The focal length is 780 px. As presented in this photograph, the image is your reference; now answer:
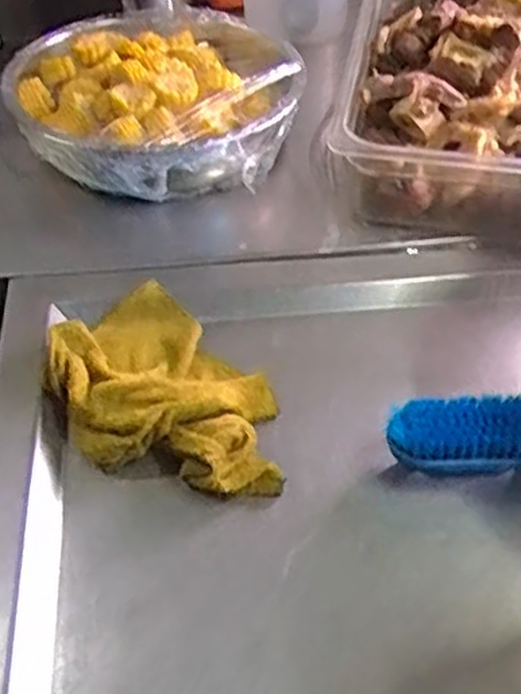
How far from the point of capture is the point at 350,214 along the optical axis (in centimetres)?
80.6

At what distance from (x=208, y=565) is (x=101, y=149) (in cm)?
42.7

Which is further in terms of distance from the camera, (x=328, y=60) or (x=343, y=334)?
(x=328, y=60)

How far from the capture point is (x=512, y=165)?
710 mm

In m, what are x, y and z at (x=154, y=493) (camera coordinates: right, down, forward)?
(-0.077, 0.107, 0.578)

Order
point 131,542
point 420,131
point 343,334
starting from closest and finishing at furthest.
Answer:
point 131,542 < point 343,334 < point 420,131

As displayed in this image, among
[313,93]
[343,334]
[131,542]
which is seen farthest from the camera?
[313,93]

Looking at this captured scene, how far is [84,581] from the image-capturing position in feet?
1.730

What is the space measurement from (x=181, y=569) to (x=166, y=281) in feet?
0.933

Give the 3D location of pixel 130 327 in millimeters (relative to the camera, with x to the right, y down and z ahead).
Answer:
(-116, -18, 699)

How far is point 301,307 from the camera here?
2.384 feet

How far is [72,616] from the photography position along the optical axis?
0.508 meters

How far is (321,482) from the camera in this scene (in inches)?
23.05

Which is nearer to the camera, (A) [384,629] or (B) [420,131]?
(A) [384,629]

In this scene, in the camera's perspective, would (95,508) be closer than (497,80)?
Yes

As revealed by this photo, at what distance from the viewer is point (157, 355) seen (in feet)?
2.248

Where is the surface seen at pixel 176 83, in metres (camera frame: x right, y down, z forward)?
(-0.090, -0.281, 0.826)

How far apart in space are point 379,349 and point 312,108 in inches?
18.04

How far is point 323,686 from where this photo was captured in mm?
477

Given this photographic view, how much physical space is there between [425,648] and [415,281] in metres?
0.356

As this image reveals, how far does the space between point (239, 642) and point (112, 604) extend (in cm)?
8.7

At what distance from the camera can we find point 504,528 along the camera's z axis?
1.826 feet

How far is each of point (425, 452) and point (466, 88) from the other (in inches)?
17.14
